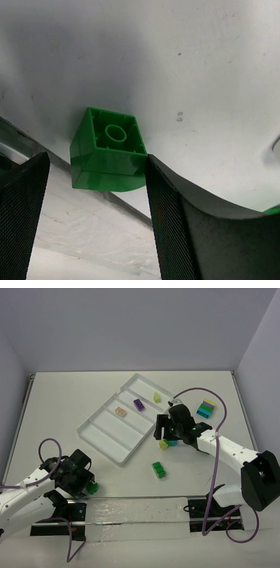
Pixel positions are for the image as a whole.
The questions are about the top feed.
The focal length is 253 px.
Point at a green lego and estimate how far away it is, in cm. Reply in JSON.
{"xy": [108, 152], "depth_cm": 12.8}
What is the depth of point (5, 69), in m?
0.12
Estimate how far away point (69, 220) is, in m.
0.24
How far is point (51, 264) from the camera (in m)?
0.37
